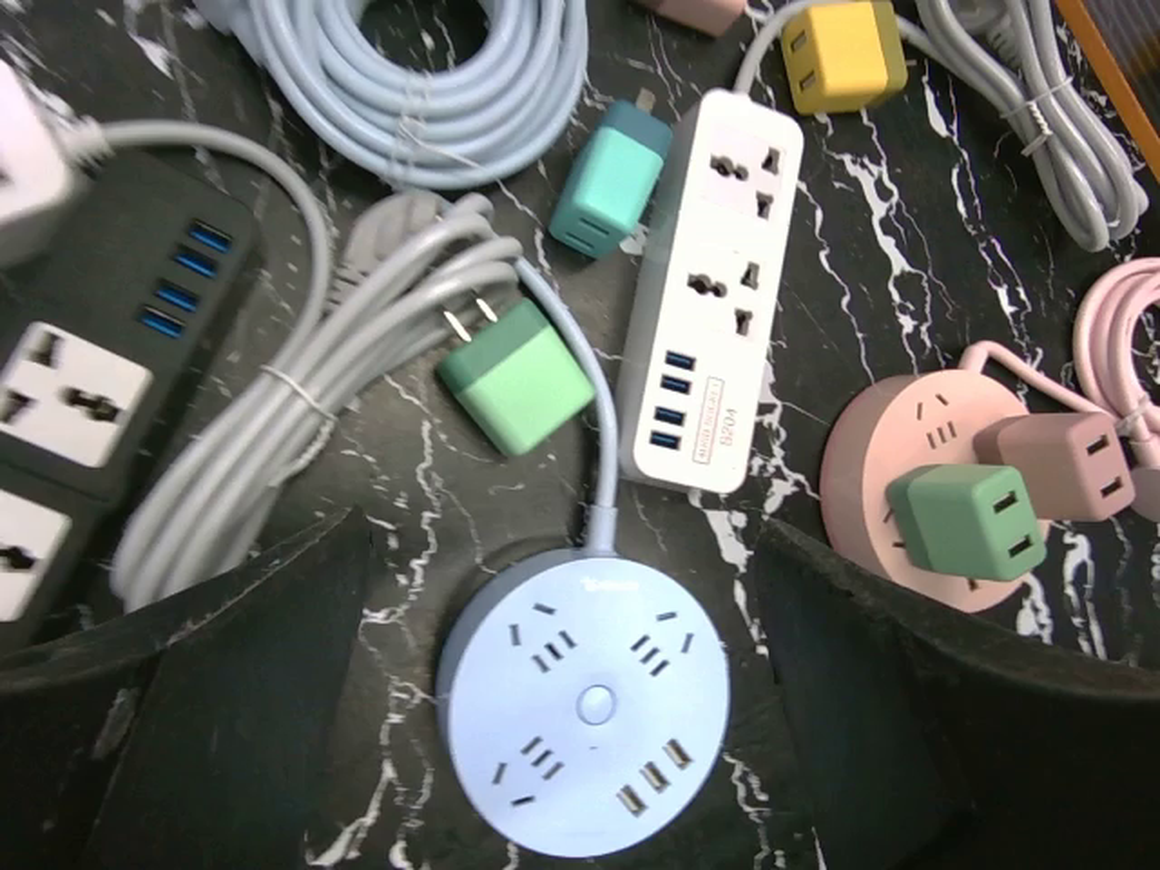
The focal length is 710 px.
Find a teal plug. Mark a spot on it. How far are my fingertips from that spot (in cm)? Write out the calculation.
Where the fingertips would meet: at (558, 530), depth ~ 14.9 cm
Teal plug: at (613, 176), depth ~ 25.5 cm
Ahead = object depth - fingertip depth = 25.5 - 14.9 = 10.6 cm
Right of the fingertips ~ 1.9 cm
Down from the fingertips ~ -11.4 cm
Total distance = sqrt(ahead**2 + right**2 + down**2) = sqrt(10.6**2 + 1.9**2 + (-11.4)**2) = 15.7 cm
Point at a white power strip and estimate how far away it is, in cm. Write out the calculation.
Pixel: (711, 272)
Opposite edges: (672, 487), (741, 94)
Apparent span = sqrt((741 - 672)**2 + (487 - 94)**2) = 399 px
Real span ~ 16.0 cm
Distance from the camera = focal length * real span / apparent span = 710 * 16.0 / 399 = 28.5 cm
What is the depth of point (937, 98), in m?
0.353
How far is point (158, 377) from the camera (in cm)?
21.7
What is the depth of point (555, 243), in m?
0.290
